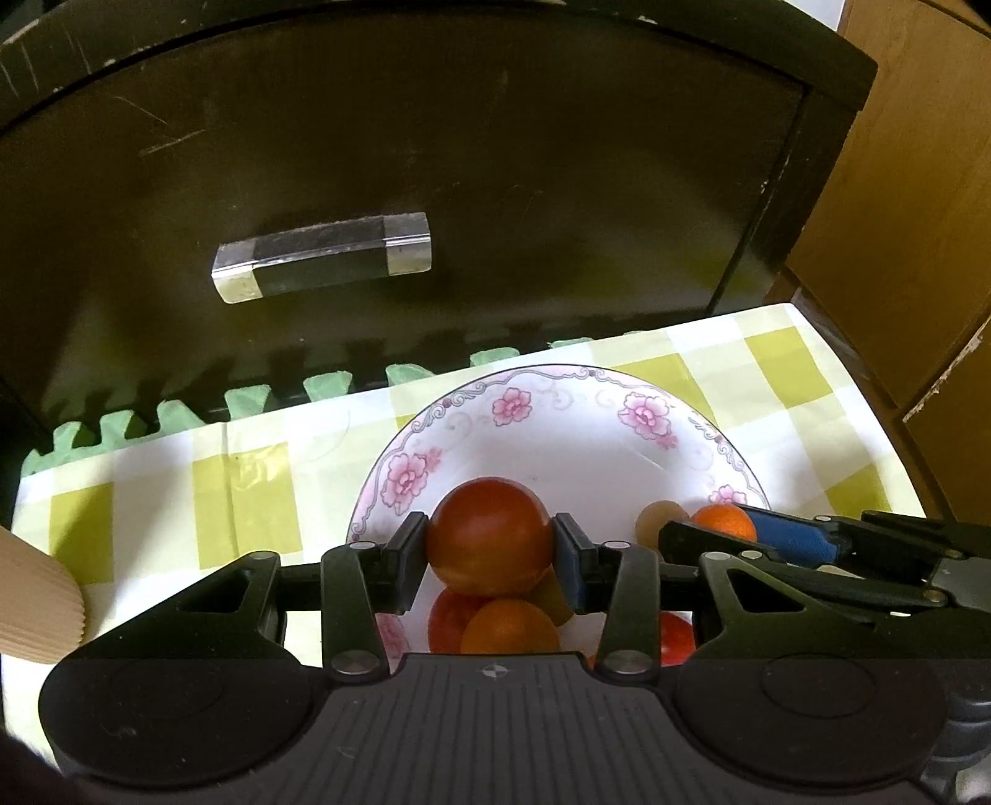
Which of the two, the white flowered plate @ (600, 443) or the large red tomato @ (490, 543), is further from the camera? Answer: It would be the white flowered plate.
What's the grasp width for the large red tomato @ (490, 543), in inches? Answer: 1.5 inches, roughly.
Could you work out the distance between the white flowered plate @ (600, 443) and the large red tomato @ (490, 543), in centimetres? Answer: About 10.5 centimetres.
